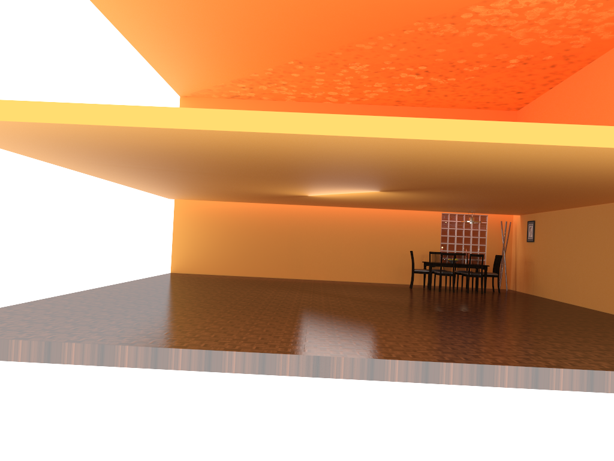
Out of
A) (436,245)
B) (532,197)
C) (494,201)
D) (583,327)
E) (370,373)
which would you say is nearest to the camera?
(370,373)

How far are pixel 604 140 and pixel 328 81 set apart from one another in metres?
7.44

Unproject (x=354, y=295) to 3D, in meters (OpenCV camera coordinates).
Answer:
(0.83, 1.12, 9.25)

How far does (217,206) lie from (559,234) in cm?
737

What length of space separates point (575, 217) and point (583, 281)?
45.7 inches

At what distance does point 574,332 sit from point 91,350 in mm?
5044

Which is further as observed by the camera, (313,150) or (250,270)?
(250,270)

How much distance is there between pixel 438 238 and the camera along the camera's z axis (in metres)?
12.5

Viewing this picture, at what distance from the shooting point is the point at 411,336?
5219 mm

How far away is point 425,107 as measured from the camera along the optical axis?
12.6 meters

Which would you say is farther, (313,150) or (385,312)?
(385,312)

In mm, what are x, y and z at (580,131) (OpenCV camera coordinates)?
(2118, -763, 4115)

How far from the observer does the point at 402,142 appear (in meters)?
4.30

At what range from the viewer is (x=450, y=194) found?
823 centimetres

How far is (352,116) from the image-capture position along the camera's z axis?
4152mm

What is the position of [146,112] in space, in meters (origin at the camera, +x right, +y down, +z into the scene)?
(-1.27, -0.93, 4.18)

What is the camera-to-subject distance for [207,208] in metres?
12.6

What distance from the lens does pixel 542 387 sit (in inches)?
160

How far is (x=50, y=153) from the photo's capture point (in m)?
5.89

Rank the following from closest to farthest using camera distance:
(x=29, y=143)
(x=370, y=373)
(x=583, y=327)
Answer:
1. (x=370, y=373)
2. (x=29, y=143)
3. (x=583, y=327)

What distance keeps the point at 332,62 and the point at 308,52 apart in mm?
620

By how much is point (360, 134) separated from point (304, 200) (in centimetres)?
667

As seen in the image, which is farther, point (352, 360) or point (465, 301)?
point (465, 301)
